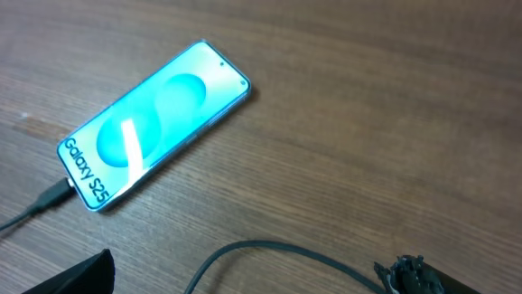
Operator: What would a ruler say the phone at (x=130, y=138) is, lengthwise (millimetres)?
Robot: 145
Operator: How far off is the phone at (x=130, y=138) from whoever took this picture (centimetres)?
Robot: 21.4
